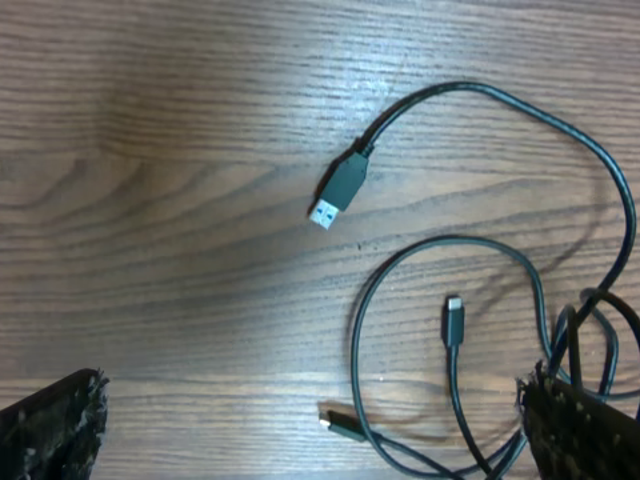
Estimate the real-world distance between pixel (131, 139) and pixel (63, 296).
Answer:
approximately 3.6 inches
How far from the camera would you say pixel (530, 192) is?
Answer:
approximately 9.2 inches
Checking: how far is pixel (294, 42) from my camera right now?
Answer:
approximately 7.9 inches
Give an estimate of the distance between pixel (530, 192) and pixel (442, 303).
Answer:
approximately 3.0 inches
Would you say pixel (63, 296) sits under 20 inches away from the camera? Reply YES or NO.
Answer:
YES
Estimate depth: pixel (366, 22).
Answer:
approximately 7.9 inches
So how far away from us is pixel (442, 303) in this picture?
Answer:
approximately 9.8 inches
